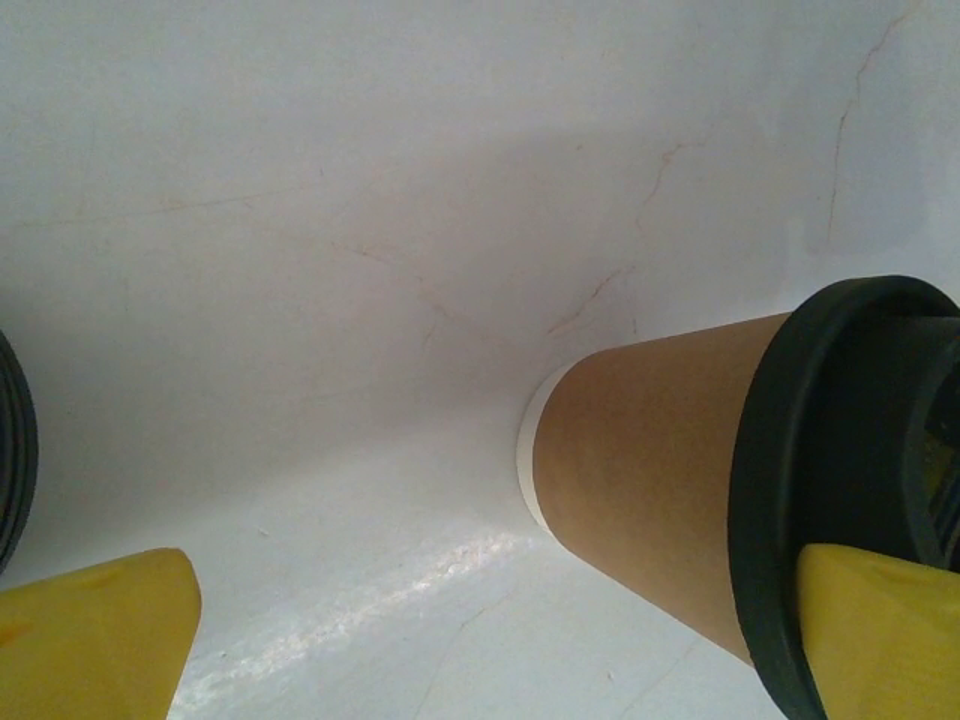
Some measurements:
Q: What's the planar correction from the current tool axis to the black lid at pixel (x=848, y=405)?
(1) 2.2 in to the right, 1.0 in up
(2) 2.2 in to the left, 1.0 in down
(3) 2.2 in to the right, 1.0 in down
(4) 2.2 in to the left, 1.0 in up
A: 1
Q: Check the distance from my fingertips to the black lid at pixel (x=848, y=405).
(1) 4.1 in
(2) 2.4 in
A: 2
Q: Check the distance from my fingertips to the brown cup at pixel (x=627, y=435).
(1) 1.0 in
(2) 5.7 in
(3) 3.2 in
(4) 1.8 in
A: 4
